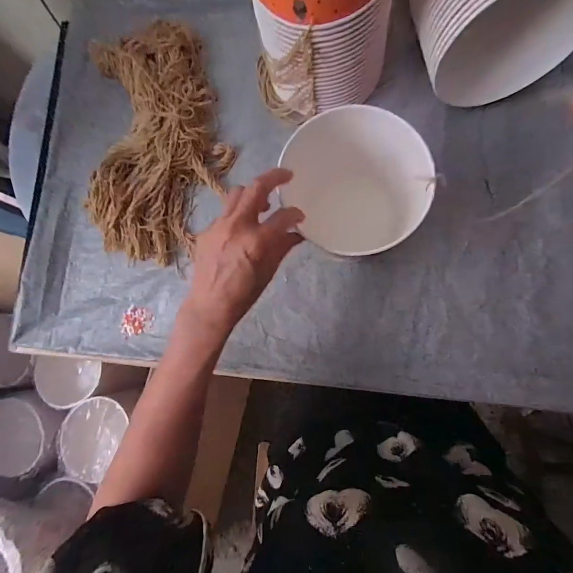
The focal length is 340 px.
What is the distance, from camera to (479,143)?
1.571 feet

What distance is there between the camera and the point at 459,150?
475 millimetres

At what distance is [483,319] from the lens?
0.45m

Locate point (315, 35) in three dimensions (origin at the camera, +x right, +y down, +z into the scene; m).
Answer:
(0.032, -0.276, 0.374)

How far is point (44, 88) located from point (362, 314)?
2.408ft

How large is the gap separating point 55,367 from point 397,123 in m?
0.82

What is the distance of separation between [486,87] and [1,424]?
107.5 cm

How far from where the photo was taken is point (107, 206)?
1.694 feet

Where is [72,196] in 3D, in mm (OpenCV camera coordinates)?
(-365, -154, 578)

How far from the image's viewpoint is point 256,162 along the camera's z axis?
51.4 centimetres

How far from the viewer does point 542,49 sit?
0.41 metres

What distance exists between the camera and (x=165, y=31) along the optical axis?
1.773ft

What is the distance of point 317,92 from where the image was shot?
1.514ft

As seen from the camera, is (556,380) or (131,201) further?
(131,201)

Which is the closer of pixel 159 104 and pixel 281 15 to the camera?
pixel 281 15

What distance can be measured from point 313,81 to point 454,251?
0.29 metres

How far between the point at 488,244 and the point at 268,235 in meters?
0.32

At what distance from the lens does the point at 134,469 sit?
0.31 metres

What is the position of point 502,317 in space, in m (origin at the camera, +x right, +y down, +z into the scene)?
(0.285, 0.041, 0.446)

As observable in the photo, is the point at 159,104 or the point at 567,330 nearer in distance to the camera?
the point at 567,330

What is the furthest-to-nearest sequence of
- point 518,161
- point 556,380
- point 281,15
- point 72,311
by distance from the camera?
point 72,311
point 518,161
point 556,380
point 281,15

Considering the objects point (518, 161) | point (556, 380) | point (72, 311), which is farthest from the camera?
point (72, 311)

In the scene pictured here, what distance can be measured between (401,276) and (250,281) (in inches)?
9.76
